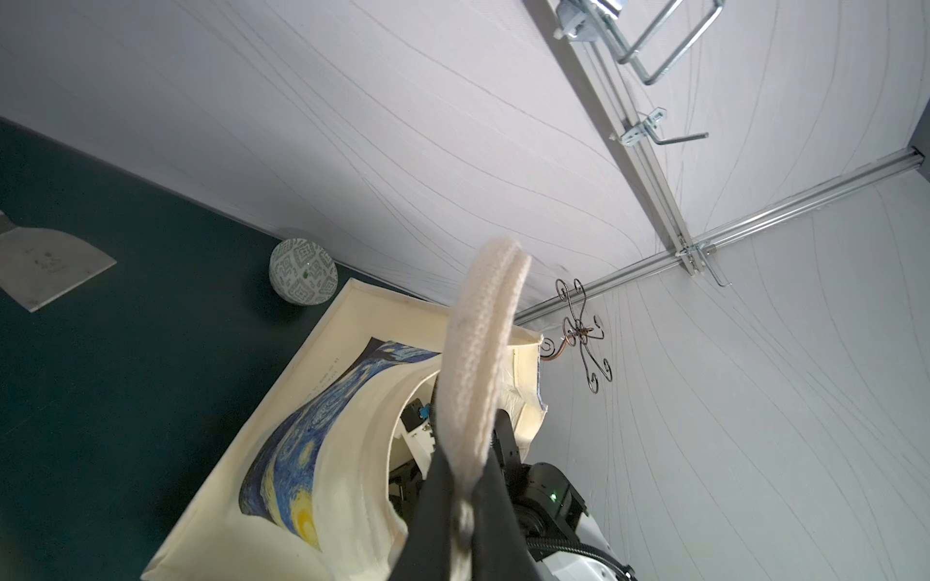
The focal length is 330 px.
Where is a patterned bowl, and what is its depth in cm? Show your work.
Location: (302, 269)
Endpoints: (269, 271), (336, 271)
Size in pixels = 336 - 269 = 67 px
Physical size: about 11.5 cm
Distance = focal length * physical size / size in pixels = 330 * 11.5 / 67 = 56.6 cm
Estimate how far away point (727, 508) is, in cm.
63.6
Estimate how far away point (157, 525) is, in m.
0.367
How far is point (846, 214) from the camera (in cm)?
64.1
